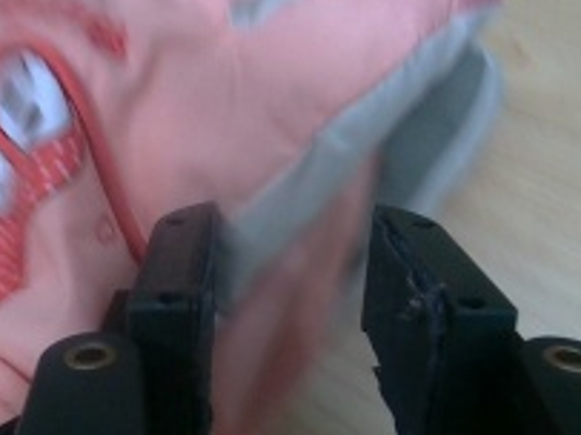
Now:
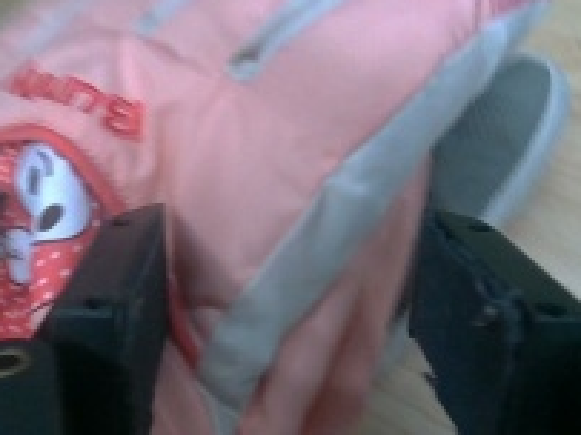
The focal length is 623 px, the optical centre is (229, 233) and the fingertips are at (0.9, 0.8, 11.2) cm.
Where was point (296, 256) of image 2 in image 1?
[281, 198]
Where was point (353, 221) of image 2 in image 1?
[332, 174]
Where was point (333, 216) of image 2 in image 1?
[318, 166]
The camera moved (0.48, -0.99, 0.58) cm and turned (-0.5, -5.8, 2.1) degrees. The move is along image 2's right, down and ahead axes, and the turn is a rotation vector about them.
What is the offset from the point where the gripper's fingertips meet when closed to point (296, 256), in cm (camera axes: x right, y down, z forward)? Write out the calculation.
Same point in image 1: (281, 198)
Lens distortion: small
With the camera's turn undone = (281, 198) rotated by (0.5, 5.8, -2.1) degrees = (344, 189)
Shift in y = 189 − 256 = -67 px
Pixels from centre = 189 − 233 = -44 px
Depth = (focal length × move down − pixels from centre × move ahead) ÷ shift = (623 × (-0.99) − (-44) × 0.58) ÷ (-67) = (-616.77 − (-25.52)) ÷ (-67) = -591.25 ÷ (-67) = 8.8 cm
Right of the camera = (x − centre x) × depth ÷ focal length = (296 − 229) × 8.8 ÷ 623 = 0.9 cm
Down from the camera = (y − centre y) × depth ÷ focal length = (256 − 233) × 8.8 ÷ 623 = 0.3 cm
From the fingertips = (right, down, depth) − fingertips = (0.9, 0.3, 8.8) − (0.9, 0.8, 11.2) = (0.0, -0.5, -2.4) cm
Would closing now pinch that exact spot? maybe
